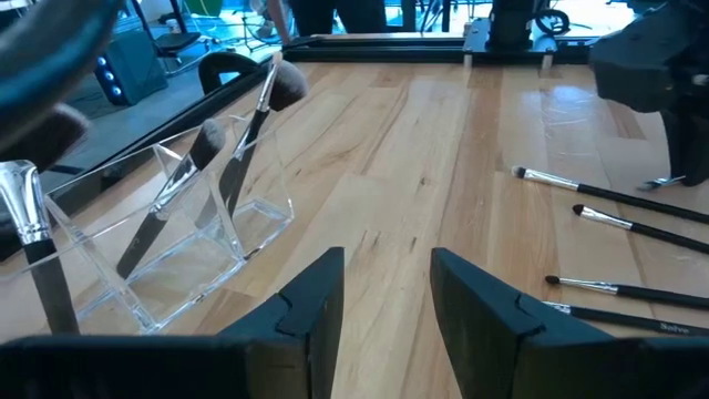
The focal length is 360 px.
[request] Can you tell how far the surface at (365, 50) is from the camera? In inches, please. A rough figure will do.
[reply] Estimated at 23 inches.
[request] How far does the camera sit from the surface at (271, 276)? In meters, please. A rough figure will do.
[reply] Somewhere near 0.24 meters.
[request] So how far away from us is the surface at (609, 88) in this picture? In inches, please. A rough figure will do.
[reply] The depth is 9 inches.
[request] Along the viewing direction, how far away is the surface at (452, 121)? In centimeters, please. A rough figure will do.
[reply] About 40 centimeters.
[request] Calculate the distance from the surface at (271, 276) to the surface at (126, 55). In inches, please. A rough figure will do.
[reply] I get 134 inches.
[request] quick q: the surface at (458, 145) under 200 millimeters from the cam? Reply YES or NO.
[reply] NO
